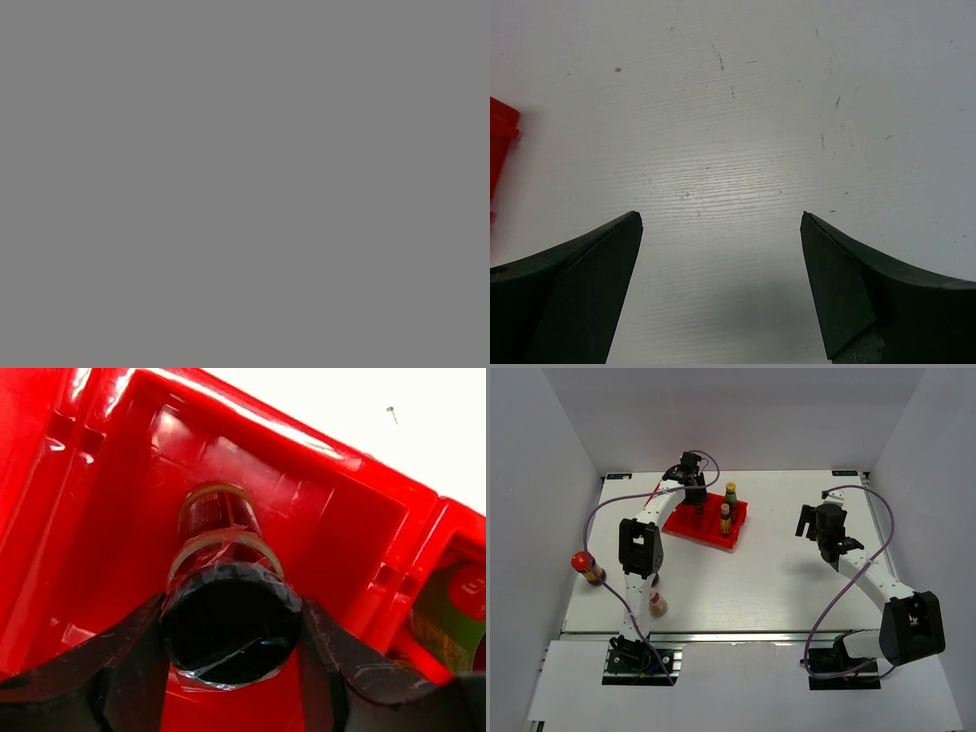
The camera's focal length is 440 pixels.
**How far to the side of the end effector does the dark-capped bottle at (217, 521) lie?**
Left by 0.8 cm.

**Along the approach vector, what's the offset from the TCP to the dark-capped bottle at (217, 521)?
a) 8.4 cm
b) 3.9 cm**
b)

